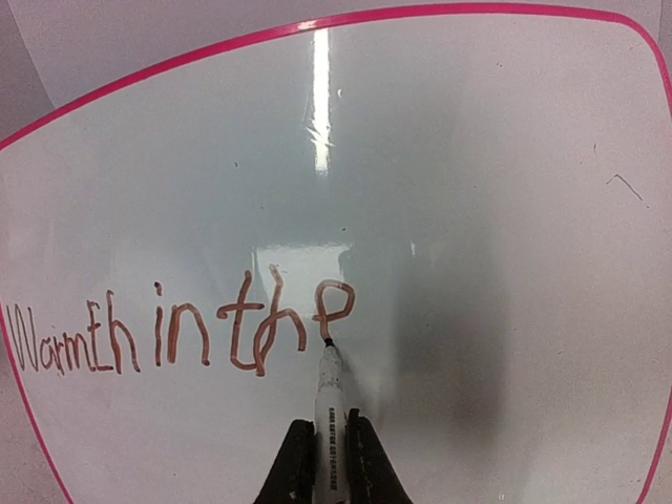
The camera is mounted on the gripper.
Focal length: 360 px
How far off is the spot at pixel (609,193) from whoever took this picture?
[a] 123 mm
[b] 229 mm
[a] 123 mm
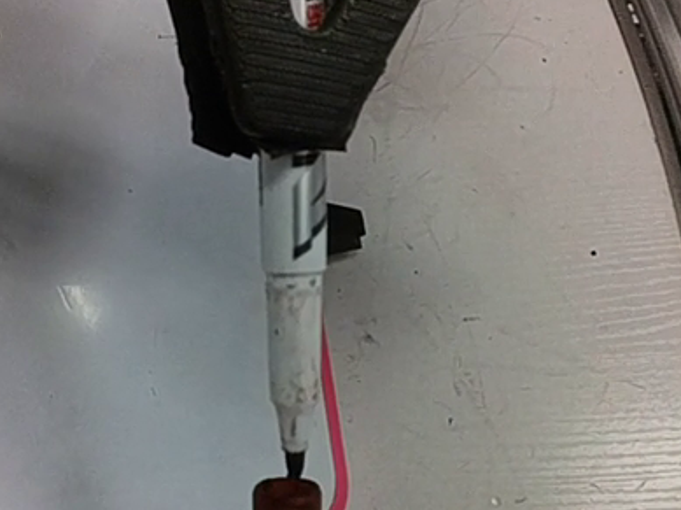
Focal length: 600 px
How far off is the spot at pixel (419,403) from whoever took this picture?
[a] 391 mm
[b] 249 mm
[b] 249 mm
